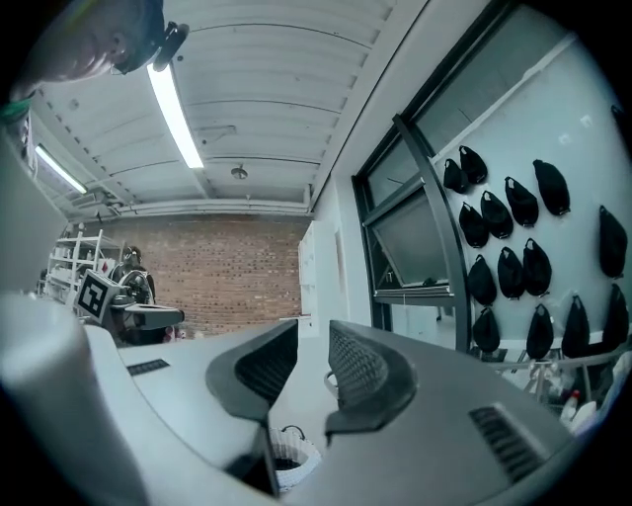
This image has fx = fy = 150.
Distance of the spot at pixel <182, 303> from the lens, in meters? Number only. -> 1.970
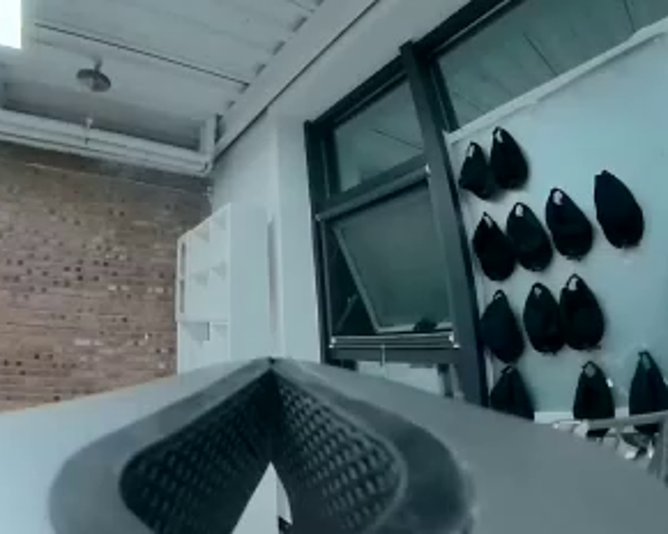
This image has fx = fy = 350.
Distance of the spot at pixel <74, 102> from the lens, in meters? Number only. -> 2.093
